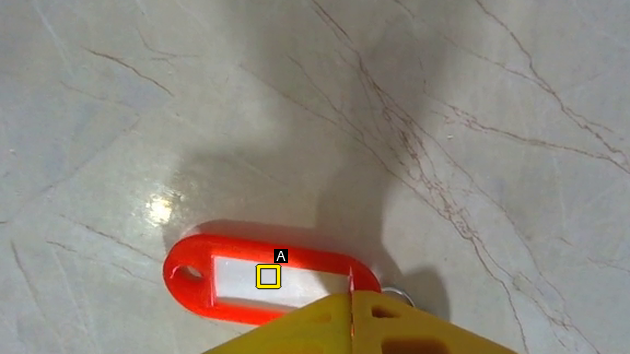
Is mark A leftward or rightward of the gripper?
left
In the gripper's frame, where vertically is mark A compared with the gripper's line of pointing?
up: 0.4 centimeters
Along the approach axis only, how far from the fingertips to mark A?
0.8 centimeters
